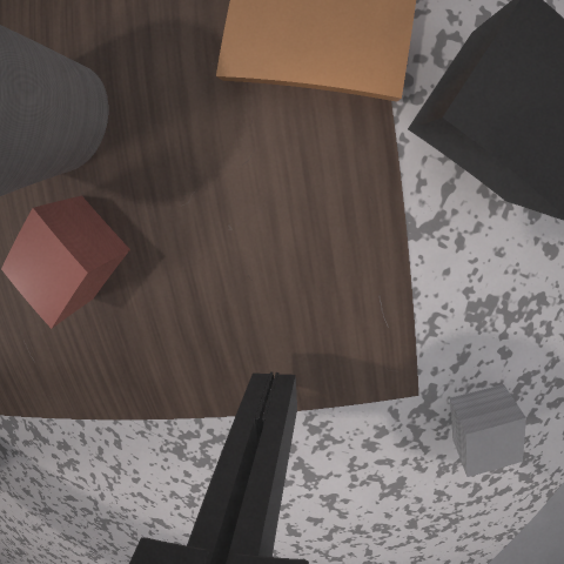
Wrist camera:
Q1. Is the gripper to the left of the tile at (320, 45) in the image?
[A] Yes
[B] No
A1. [A]

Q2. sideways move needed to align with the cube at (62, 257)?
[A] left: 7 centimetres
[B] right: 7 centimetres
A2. [A]

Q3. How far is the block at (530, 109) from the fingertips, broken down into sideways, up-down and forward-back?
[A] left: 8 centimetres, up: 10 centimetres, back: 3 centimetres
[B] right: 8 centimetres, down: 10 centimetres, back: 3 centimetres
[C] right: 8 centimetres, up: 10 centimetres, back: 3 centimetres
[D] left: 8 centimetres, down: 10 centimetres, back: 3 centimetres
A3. [C]

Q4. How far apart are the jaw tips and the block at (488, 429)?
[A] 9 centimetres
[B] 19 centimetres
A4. [A]

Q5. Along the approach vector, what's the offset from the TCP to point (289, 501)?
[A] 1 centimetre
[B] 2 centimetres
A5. [B]

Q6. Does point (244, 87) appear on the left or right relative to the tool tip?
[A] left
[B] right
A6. [A]

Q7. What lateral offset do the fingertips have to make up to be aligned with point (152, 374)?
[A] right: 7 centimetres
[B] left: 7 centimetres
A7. [B]

